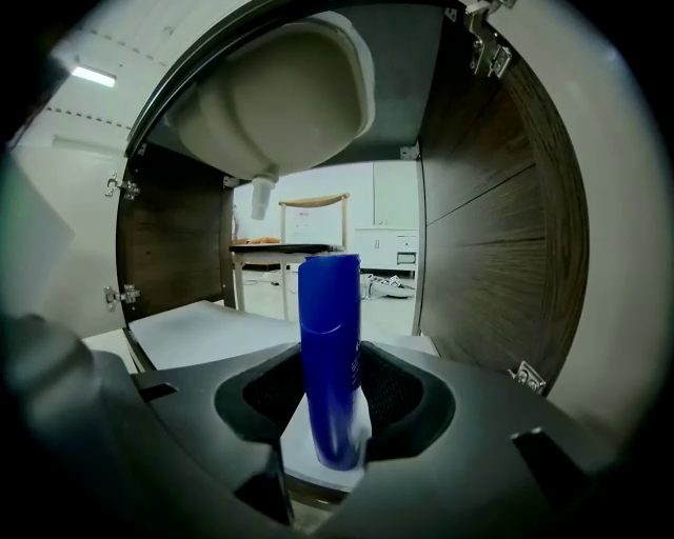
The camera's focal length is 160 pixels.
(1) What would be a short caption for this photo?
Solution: Reaching inside the cabinet under a sink
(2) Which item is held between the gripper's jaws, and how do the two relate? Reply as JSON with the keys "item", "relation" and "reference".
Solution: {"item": "blue cylindrical container", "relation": "between", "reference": "gripper jaws"}
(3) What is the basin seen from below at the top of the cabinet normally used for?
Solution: Washing hands or dishes
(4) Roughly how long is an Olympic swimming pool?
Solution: An Olympic swimming pool is 50 metres long.
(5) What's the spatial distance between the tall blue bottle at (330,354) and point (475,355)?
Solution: About 0.175 m
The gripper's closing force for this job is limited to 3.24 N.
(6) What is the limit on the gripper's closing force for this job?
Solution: The closing force is limited to 3.24 N.
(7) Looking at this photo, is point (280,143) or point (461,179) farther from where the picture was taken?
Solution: Point (280,143)
